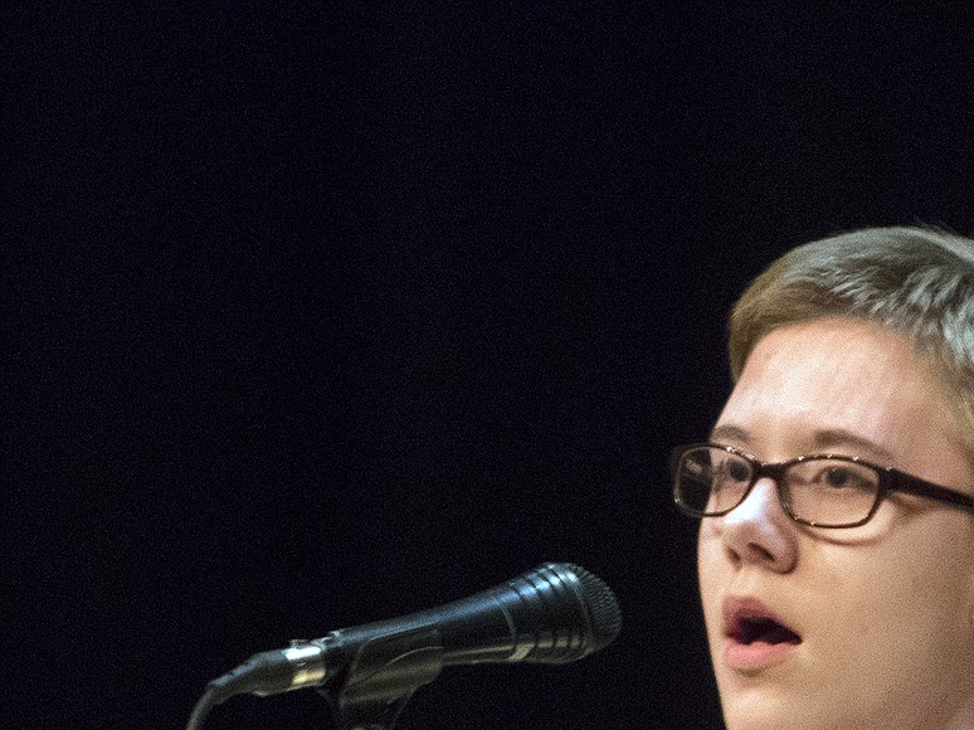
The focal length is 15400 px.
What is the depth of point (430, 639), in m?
7.205
